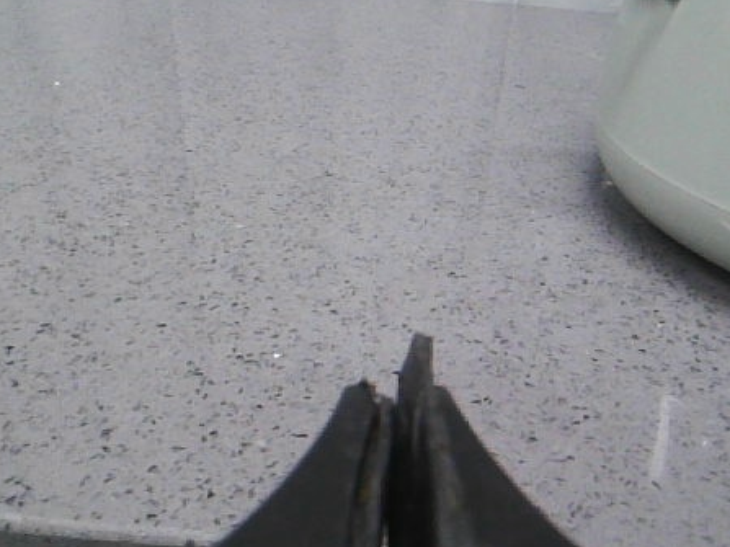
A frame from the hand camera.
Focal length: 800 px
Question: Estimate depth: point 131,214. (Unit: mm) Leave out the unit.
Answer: 321

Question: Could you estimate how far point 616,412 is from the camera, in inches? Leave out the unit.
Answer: 9.0

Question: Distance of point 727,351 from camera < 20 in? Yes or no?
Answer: yes

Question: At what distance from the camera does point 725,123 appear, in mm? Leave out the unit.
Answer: 259

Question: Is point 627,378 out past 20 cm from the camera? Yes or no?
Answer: yes

